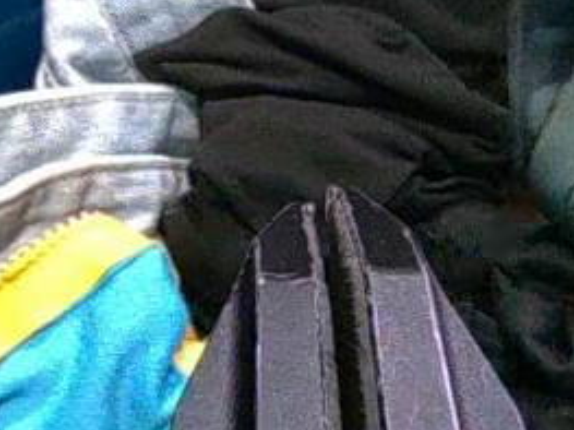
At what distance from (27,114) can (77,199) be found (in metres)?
0.027

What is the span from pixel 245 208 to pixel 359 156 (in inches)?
1.34

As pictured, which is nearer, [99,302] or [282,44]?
[99,302]

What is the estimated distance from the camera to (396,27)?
26.7 centimetres

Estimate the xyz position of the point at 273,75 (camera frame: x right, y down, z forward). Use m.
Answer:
(-0.004, -0.039, 0.247)

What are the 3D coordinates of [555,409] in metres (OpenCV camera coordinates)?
(0.062, 0.045, 0.219)

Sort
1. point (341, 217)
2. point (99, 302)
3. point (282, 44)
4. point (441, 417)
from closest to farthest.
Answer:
point (441, 417)
point (341, 217)
point (99, 302)
point (282, 44)

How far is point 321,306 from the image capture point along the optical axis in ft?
0.281

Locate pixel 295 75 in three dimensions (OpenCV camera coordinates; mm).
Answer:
(2, -39, 248)

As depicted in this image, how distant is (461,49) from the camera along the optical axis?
27.4cm

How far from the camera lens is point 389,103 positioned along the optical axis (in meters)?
0.252

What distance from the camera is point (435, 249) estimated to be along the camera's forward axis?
25.0 centimetres

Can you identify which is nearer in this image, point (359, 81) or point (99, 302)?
point (99, 302)

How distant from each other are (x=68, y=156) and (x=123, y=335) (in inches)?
2.25

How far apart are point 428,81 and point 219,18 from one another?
0.206 feet

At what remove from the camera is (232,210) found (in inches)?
8.87

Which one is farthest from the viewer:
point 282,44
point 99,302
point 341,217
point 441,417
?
point 282,44

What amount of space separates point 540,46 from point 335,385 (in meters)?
0.174

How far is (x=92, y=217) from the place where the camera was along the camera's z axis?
20.6cm

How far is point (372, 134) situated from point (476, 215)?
39 millimetres

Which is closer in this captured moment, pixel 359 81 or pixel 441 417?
pixel 441 417

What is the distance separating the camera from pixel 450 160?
0.848ft

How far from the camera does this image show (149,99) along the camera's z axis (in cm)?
23.9
